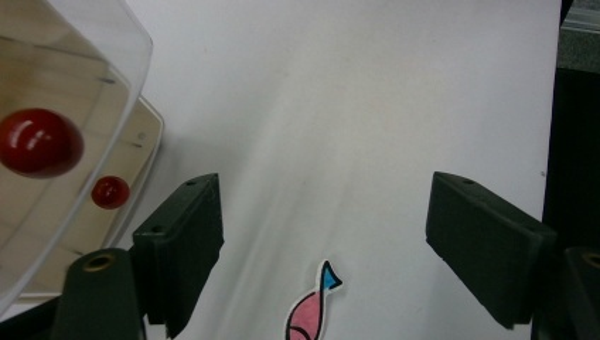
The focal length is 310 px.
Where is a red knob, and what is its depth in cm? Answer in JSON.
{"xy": [38, 142], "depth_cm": 7.1}
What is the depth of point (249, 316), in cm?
17.9
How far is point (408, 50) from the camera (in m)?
0.24
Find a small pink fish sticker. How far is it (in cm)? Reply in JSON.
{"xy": [309, 316], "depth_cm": 17.4}
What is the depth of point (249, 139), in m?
0.23
